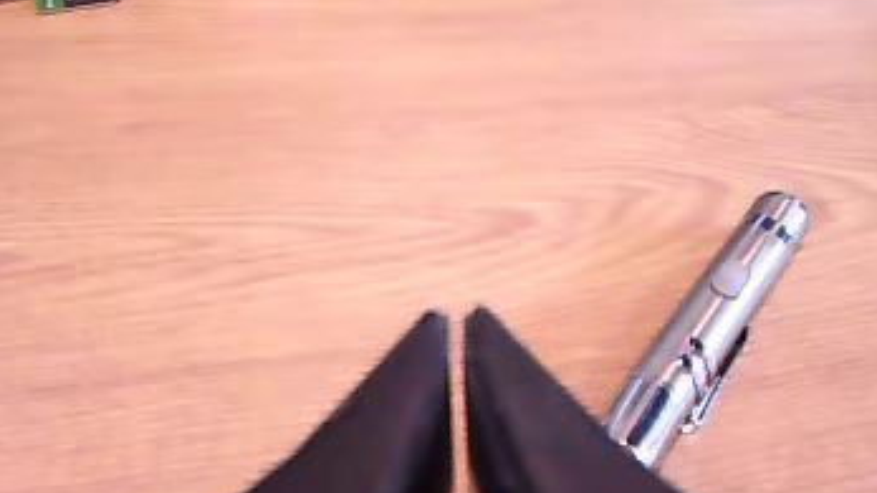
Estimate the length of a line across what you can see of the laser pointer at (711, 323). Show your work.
Actual size ≈ 1.9 cm
Edges: (680, 303), (743, 344)
Apparent size = √((743 - 680)² + (344 - 303)²) = 75 px
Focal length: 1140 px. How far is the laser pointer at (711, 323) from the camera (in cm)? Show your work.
Depth = focal length × actual size / apparent size = 1140 × 1.9 / 75 = 28.9 cm
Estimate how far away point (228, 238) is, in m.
0.336
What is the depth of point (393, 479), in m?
0.092
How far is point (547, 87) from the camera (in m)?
0.406
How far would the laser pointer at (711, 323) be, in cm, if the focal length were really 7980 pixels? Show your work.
Depth = focal length × actual size / apparent size = 7980 × 1.9 / 75 = 202.2 cm
